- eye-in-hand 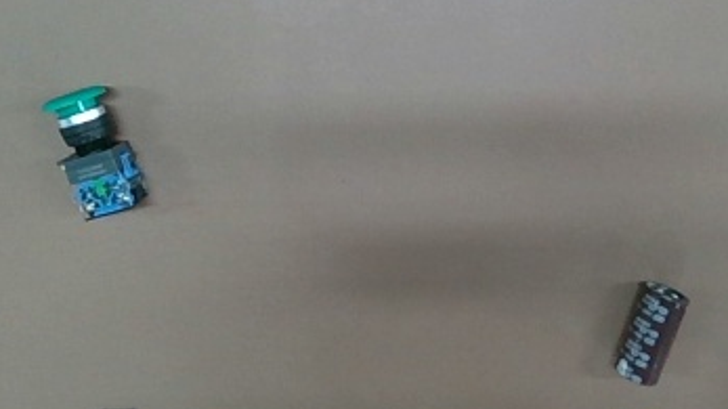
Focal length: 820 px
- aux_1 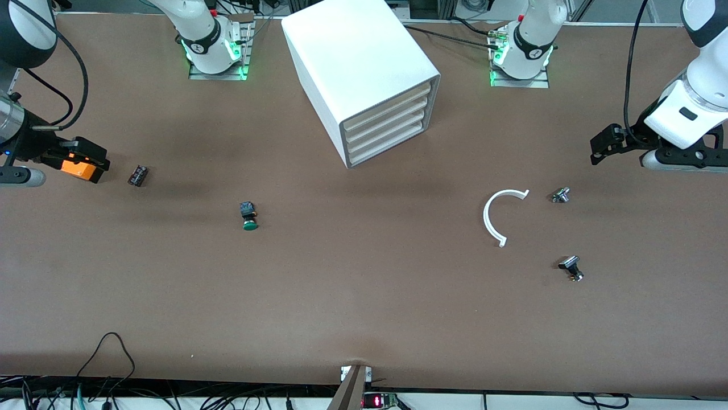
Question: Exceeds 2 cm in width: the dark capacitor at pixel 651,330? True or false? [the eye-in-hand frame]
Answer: true

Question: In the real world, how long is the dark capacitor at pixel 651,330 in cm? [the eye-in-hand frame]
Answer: around 6.5 cm

